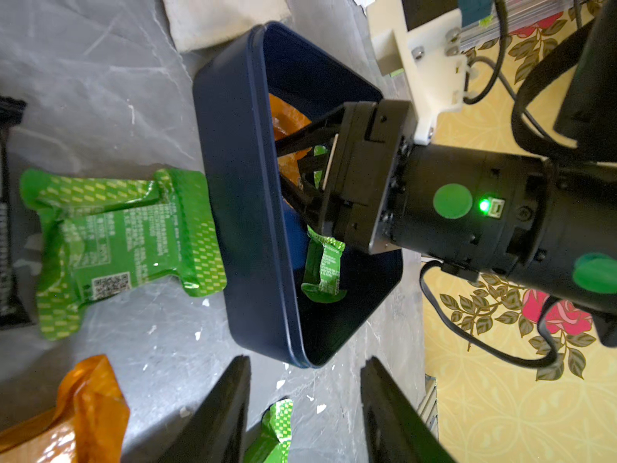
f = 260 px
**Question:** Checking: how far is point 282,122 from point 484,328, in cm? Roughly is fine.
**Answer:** 60

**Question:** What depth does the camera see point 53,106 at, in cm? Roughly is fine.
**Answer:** 11

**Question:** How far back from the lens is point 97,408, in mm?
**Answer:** 97

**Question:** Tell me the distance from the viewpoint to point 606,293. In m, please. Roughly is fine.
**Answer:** 0.11

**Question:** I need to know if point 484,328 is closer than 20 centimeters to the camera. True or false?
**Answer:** False

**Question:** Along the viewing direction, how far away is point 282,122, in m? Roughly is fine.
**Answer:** 0.19

